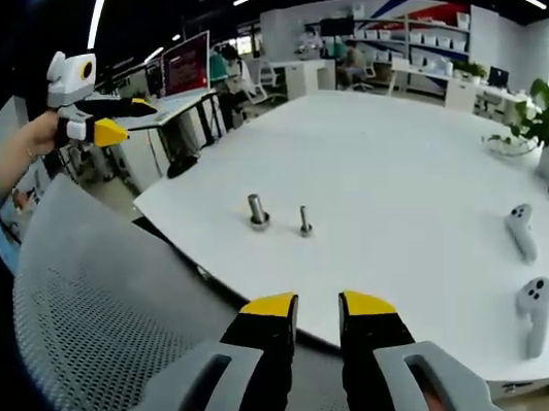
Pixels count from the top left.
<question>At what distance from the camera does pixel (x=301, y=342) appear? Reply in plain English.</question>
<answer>Looking through the camera, pixel (x=301, y=342) is about 23.7 cm away.</answer>
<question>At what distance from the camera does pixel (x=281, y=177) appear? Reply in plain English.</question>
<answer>Looking through the camera, pixel (x=281, y=177) is about 51.3 cm away.</answer>
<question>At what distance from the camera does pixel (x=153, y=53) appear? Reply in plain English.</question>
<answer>Looking through the camera, pixel (x=153, y=53) is about 417.7 cm away.</answer>
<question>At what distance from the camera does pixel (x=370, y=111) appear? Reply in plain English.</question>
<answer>Looking through the camera, pixel (x=370, y=111) is about 78.8 cm away.</answer>
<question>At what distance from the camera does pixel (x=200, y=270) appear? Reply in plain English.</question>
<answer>Looking through the camera, pixel (x=200, y=270) is about 35.8 cm away.</answer>
